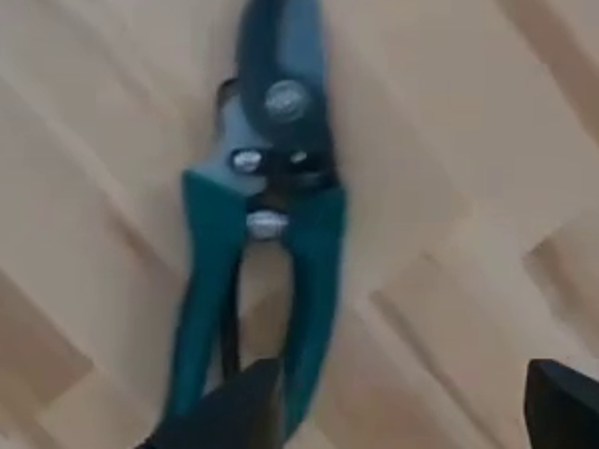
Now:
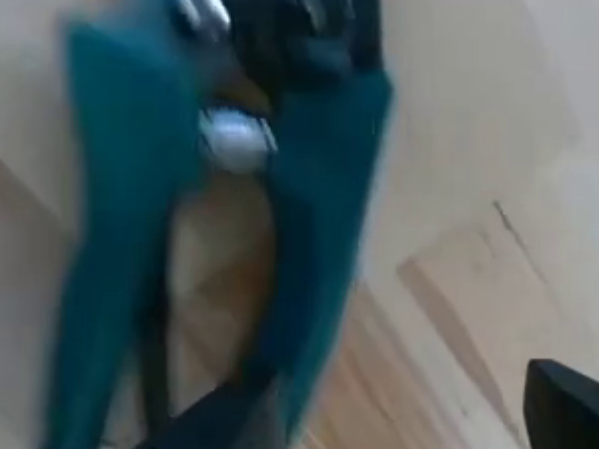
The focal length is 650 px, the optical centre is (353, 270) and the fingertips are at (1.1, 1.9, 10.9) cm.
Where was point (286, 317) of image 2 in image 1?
[302, 324]
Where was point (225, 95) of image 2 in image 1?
[262, 201]
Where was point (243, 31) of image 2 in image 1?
[267, 169]
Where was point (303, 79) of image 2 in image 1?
[299, 191]
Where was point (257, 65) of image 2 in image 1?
[274, 186]
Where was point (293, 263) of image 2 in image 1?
[304, 292]
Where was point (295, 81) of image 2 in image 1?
[295, 193]
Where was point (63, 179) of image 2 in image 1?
[181, 251]
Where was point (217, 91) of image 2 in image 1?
[258, 200]
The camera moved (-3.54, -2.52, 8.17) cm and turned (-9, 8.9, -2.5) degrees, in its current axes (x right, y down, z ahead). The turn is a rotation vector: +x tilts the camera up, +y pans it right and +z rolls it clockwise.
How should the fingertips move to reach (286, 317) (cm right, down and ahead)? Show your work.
Match in image 1: (302, 324)
Lens distortion: small
Corrected for the turn = (302, 324) rotated by (9, -8.9, 2.5) degrees = (198, 217)
Shift in y = 217 − 317 = -100 px
Pixels from centre = 217 − 270 = -53 px
Depth = (focal length × move down − pixels from centre × move ahead) / shift = (650 × (-2.52) − (-53) × 8.17) / (-100) = (-1638 − (-433.01)) / (-100) = -1204.99 / (-100) = 12.0 cm
Right of the camera = (x − centre x) × depth / focal length = (286 − 353) × 12.0 / 650 = -1.2 cm
Down from the camera = (y − centre y) × depth / focal length = (317 − 270) × 12.0 / 650 = 0.9 cm
Offset = (right, down, depth) − fingertips = (-1.2, 0.9, 12.0) − (1.1, 1.9, 10.9) = (-2.3, -1.0, 1.1) cm
Would the fingertips close on that exact spot? maybe
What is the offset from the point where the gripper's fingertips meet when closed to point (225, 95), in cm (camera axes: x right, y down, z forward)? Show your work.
Match in image 1: (262, 201)
Lens distortion: small
Corrected for the turn = (262, 201) rotated by (9, -8.9, 2.5) degrees = (157, 84)
Shift in x = 157 − 225 = -68 px
Pixels from centre = 157 − 353 = -196 px
Depth = (focal length × move right − pixels from centre × move ahead) / shift = (650 × (-3.54) − (-196) × 8.17) / (-68) = (-2301 − (-1601.32)) / (-68) = -699.68 / (-68) = 10.3 cm
Right of the camera = (x − centre x) × depth / focal length = (225 − 353) × 10.3 / 650 = -2.0 cm
Down from the camera = (y − centre y) × depth / focal length = (95 − 270) × 10.3 / 650 = -2.8 cm
Offset = (right, down, depth) − fingertips = (-2.0, -2.8, 10.3) − (1.1, 1.9, 10.9) = (-3.1, -4.7, -0.6) cm
Would the fingertips close on that exact spot? no
